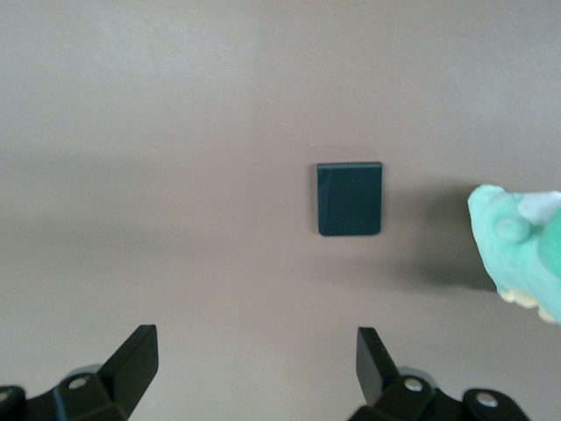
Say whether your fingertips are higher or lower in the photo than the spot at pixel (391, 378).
higher
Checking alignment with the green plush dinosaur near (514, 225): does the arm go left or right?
right
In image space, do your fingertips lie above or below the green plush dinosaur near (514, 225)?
below
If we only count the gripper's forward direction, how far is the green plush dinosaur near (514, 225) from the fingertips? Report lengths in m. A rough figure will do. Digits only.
0.14
